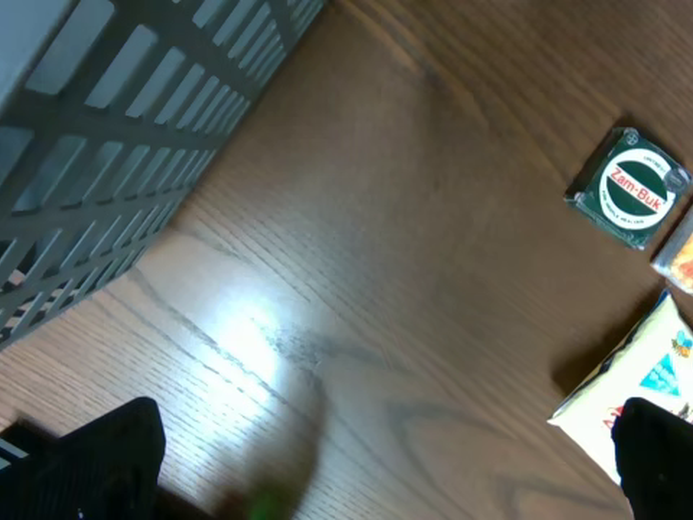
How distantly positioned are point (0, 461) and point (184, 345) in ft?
0.51

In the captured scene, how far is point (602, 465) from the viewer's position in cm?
33.2

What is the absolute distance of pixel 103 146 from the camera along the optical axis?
165 mm

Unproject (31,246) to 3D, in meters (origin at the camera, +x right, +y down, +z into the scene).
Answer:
(-0.107, -0.005, 0.167)

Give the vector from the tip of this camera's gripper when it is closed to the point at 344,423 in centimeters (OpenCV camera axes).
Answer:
(-0.8, 9.5, 27.4)

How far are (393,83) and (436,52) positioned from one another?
37mm

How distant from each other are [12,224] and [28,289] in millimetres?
56

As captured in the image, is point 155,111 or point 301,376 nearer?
point 155,111

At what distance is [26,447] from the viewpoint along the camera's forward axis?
36.8cm

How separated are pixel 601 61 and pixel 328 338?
284 mm

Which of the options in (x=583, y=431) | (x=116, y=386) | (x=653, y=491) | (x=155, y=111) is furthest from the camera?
(x=116, y=386)

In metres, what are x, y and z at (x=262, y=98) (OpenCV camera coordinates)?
(-0.059, -0.113, 0.335)

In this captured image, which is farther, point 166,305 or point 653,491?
point 166,305

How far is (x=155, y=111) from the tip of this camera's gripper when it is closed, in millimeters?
148

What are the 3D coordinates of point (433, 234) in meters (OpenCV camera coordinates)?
(0.065, -0.019, 0.344)

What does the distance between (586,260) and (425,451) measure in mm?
196

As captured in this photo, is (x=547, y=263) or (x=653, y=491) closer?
(x=653, y=491)

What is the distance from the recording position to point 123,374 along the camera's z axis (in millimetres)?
370

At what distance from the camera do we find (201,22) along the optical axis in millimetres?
161

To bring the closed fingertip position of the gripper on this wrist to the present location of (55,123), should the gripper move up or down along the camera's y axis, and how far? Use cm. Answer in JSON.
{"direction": "up", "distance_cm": 7.0}

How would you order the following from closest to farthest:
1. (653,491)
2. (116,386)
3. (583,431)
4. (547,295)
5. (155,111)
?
(653,491) < (155,111) < (583,431) < (547,295) < (116,386)

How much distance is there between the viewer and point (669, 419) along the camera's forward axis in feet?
0.25

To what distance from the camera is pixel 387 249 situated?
347 mm

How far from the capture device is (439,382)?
361 millimetres

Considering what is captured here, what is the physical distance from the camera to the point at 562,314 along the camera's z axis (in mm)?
349

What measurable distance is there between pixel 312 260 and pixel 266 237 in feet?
0.12

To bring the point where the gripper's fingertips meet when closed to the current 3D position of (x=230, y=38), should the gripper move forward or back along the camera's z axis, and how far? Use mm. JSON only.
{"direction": "forward", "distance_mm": 99}
